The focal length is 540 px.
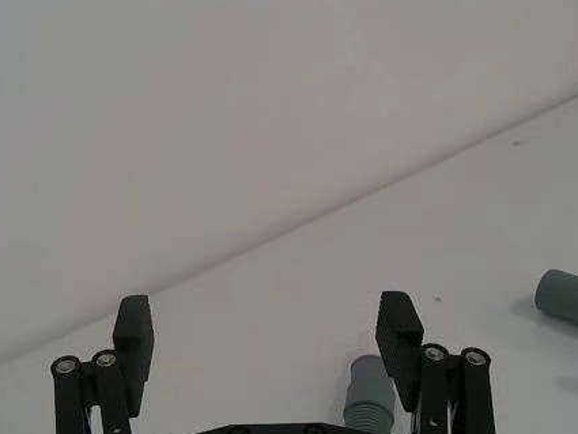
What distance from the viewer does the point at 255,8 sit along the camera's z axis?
38.0 centimetres

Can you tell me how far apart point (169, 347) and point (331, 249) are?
0.15 meters

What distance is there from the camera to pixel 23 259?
1.124 ft

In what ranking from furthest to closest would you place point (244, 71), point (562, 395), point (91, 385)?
1. point (244, 71)
2. point (562, 395)
3. point (91, 385)

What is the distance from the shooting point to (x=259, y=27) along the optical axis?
0.39 m

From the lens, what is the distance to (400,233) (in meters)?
0.44

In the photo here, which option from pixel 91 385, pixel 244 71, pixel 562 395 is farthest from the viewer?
pixel 244 71

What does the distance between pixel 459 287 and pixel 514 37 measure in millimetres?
304

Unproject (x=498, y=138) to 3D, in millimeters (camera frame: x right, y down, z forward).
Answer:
(210, -79, 562)

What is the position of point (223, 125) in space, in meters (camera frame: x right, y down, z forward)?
(-0.049, -0.067, 0.401)

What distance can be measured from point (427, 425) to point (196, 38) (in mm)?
306

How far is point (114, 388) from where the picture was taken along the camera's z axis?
5.24 inches

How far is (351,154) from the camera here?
0.49 meters

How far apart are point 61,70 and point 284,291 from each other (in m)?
0.21

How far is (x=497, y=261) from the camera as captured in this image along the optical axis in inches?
15.27

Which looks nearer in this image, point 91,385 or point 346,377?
point 91,385

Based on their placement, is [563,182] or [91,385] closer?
[91,385]

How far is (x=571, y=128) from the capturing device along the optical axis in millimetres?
537

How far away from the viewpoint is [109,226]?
0.38 metres

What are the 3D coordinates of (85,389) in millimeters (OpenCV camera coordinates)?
(-54, 46, 136)

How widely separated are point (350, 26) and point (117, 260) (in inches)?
10.15

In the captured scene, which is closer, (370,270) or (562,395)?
(562,395)

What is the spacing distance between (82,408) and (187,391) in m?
0.20
